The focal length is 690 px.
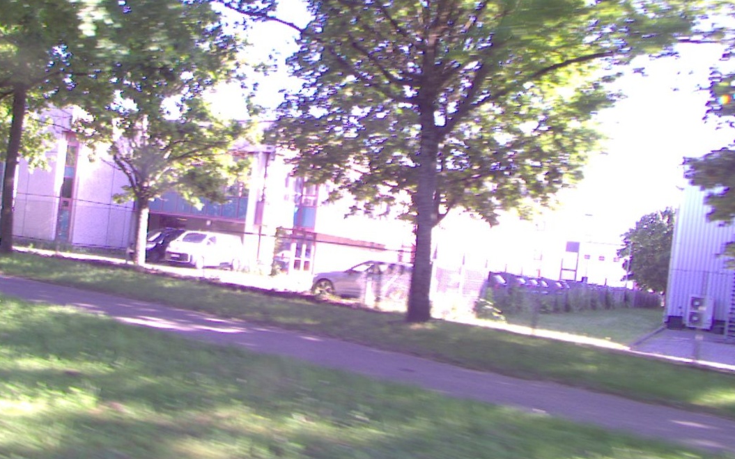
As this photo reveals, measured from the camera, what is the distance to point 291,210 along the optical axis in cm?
3841

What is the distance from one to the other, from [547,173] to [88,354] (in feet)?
39.2

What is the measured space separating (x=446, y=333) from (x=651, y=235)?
63.2 metres

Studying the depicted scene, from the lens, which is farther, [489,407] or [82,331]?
[82,331]

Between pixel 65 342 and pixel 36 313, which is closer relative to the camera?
pixel 65 342

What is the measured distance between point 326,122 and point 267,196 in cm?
1878

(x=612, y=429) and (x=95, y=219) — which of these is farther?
(x=95, y=219)

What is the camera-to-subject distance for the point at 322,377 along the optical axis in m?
7.07

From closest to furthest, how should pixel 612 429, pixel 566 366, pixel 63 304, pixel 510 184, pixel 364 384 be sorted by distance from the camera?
pixel 612 429 → pixel 364 384 → pixel 566 366 → pixel 63 304 → pixel 510 184

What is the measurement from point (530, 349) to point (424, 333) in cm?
170

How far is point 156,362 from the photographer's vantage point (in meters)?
7.00

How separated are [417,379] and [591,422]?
208 centimetres

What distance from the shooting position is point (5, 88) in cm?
1802

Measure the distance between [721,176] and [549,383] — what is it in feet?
23.0

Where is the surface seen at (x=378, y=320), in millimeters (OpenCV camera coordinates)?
(194, 1676, 13158)

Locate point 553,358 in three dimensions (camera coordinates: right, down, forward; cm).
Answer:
(276, 186, 1047)

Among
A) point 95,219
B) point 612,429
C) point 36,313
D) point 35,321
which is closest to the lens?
point 612,429

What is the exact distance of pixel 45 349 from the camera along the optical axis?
702cm

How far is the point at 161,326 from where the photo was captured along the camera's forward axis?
9729mm

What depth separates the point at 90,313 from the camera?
32.6 feet

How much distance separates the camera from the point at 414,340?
10843 mm

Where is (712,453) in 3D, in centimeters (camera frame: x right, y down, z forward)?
(290, 183, 596)

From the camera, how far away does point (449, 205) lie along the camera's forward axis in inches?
698
